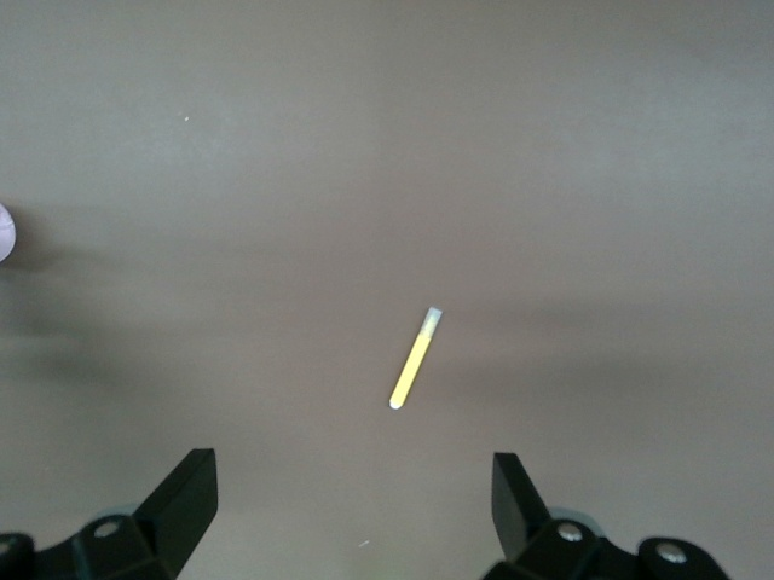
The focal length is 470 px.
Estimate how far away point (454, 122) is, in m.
0.52
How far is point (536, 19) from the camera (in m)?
0.50
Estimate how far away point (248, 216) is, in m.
0.53
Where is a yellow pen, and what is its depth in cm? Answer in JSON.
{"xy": [413, 359], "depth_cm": 56.8}
